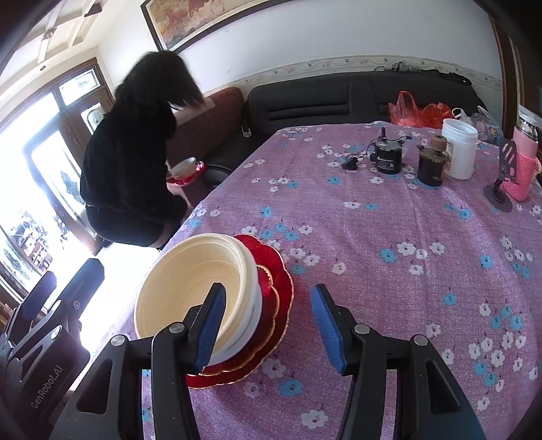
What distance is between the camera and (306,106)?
126.9cm

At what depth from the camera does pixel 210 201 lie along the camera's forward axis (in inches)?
17.18

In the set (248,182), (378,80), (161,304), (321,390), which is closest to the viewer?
(321,390)

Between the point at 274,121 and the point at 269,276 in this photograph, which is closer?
the point at 269,276

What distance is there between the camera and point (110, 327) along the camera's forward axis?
0.909 feet

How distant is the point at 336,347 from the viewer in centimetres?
7.1

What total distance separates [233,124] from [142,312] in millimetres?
1689

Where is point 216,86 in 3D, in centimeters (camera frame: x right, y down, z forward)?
(-49.9, -144.1, 163.0)

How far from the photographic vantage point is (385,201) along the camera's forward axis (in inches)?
12.07

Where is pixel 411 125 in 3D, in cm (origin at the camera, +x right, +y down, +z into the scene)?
(72.8, -54.8, 76.4)

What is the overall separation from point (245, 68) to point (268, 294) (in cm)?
194.0

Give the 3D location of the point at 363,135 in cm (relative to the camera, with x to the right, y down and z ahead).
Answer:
(26.4, -26.8, 48.3)

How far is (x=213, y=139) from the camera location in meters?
1.421

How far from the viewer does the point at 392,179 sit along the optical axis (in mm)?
338

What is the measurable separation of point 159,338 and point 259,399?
17.0 cm

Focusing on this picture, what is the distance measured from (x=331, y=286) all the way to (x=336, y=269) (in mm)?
25

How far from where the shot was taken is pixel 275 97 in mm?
1339

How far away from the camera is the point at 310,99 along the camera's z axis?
1.229 m

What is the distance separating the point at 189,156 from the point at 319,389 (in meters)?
1.436

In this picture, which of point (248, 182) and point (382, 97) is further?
point (382, 97)

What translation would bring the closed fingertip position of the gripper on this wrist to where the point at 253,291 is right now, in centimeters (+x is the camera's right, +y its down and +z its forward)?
(-1.3, 1.1, 3.5)

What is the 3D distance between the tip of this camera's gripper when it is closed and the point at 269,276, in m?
0.109

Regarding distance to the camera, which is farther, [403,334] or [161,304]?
[161,304]

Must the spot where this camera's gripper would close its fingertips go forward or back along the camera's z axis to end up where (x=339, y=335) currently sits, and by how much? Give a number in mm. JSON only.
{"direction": "back", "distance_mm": 57}

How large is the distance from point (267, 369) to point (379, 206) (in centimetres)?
28.3

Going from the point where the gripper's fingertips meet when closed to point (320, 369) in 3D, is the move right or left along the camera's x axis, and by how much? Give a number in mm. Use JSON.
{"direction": "right", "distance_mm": 53}

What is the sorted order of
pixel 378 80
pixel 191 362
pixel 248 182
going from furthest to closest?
pixel 378 80 > pixel 248 182 > pixel 191 362
